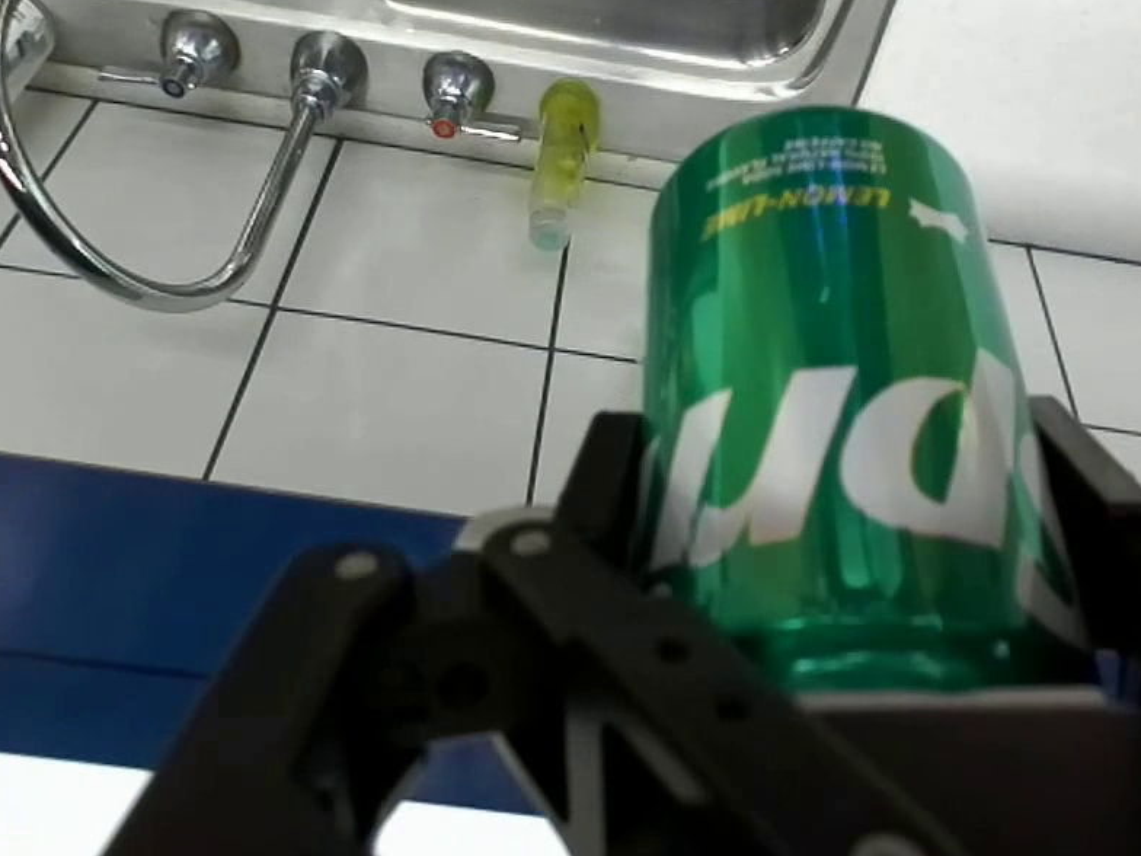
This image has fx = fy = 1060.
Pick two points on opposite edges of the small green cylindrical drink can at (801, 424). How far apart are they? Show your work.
Actual span ≈ 5.1 cm
Edge pixels: (647, 463), (1018, 371)
Span in pixels = sqrt((1018 - 647)^2 + (463 - 371)^2) = 382 px
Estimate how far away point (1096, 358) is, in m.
0.864
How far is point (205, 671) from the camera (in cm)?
24.1
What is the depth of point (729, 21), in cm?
86.6
